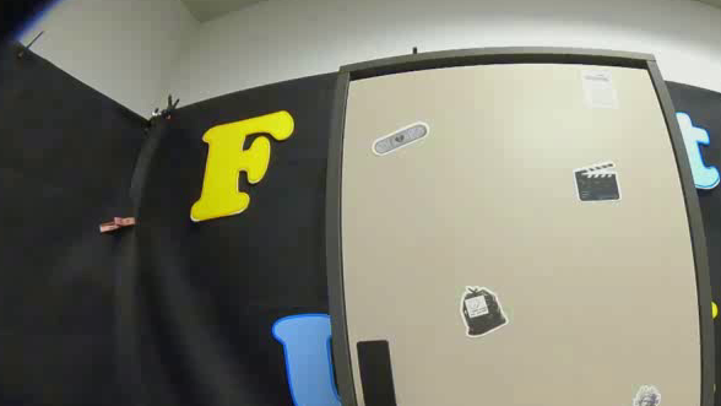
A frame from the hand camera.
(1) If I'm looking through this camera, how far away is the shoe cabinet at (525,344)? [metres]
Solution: I'd estimate 0.336 metres.
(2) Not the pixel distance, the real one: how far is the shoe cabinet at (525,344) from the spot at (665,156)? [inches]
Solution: approx 11.4 inches
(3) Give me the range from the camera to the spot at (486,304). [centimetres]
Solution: The depth is 36.1 centimetres.
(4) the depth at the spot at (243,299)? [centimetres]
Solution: Around 87.1 centimetres.
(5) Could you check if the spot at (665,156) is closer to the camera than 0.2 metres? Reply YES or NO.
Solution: NO.
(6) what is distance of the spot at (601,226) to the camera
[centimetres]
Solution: 35.0 centimetres, roughly.
